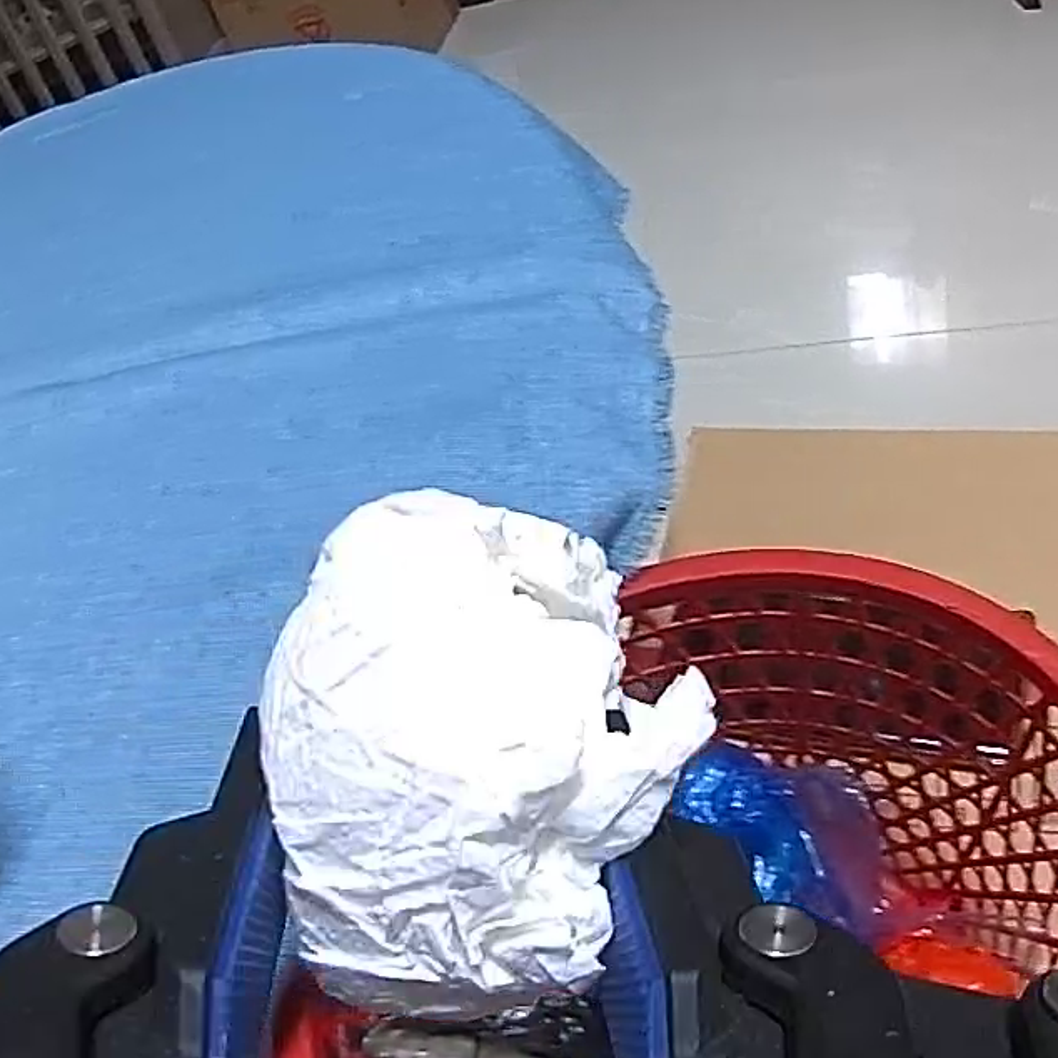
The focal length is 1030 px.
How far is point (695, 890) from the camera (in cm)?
8.6
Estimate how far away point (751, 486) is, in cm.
49.2
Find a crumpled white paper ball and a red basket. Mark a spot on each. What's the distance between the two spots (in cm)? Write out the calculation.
Crumpled white paper ball: at (458, 758), depth ≈ 9.0 cm
Red basket: at (992, 708), depth ≈ 27.0 cm
Difference in the image plane ≈ 17.6 cm
Depth difference = 27.0 - 9.0 = 18.0 cm
Straight-line distance = sqrt(difference in the image plane^2 + depth difference^2) = sqrt(17.6^2 + 18.0^2) = 25.2 cm
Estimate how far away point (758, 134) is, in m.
1.636
